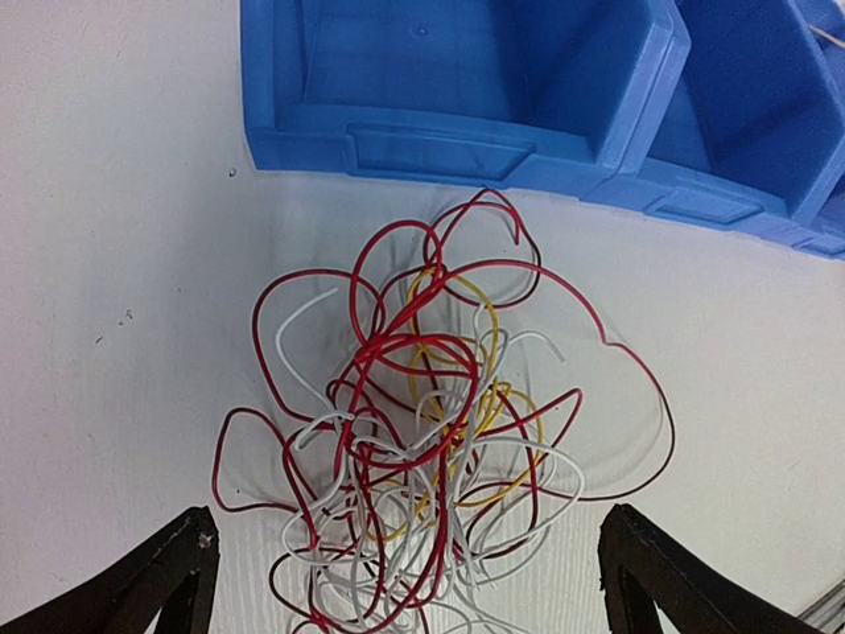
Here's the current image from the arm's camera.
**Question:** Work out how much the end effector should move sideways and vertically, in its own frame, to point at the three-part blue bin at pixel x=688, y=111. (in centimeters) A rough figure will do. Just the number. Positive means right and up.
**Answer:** (+20, +11)

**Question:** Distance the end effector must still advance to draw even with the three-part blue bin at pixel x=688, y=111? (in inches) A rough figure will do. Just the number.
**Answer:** 9

